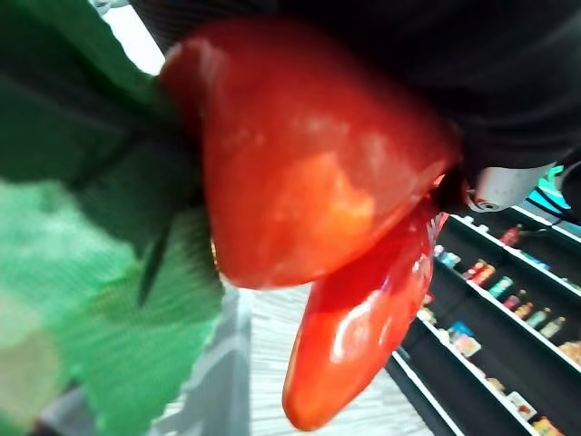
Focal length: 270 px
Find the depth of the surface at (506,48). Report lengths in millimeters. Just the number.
43
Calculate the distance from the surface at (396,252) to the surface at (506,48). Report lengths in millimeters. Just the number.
58
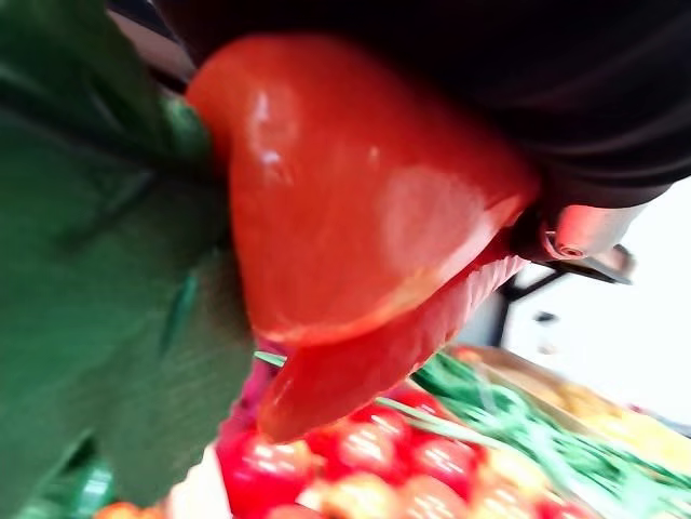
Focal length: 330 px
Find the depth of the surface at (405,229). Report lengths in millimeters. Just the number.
65
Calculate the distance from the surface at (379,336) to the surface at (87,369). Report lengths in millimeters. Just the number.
60
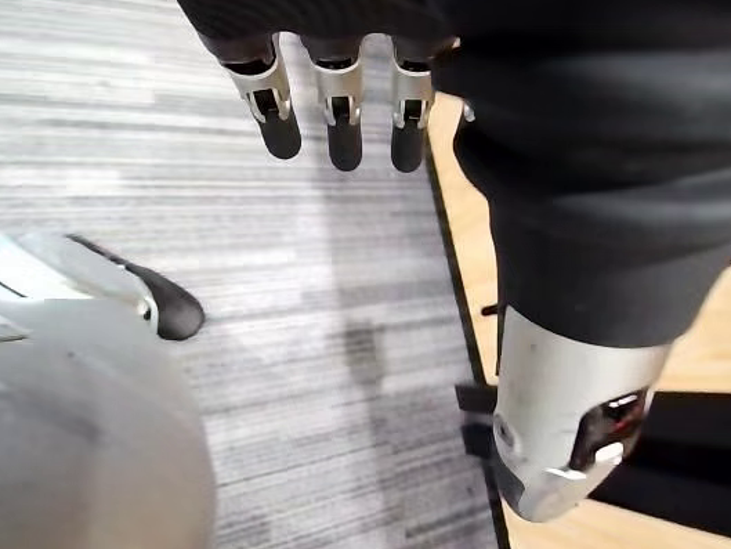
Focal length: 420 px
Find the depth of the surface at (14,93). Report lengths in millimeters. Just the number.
609
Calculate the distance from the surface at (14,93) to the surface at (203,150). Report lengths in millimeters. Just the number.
255
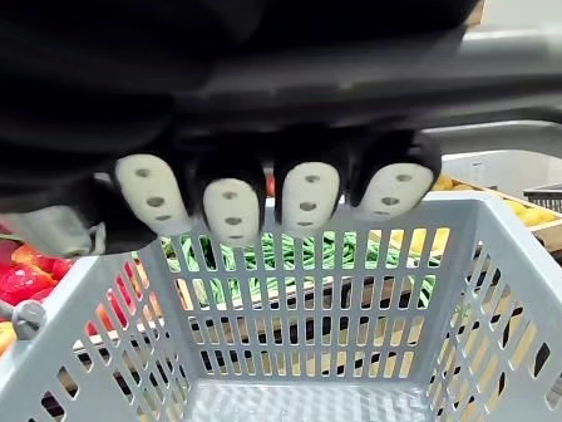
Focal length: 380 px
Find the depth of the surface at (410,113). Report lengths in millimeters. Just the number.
72
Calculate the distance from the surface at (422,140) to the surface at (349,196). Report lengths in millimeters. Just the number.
20
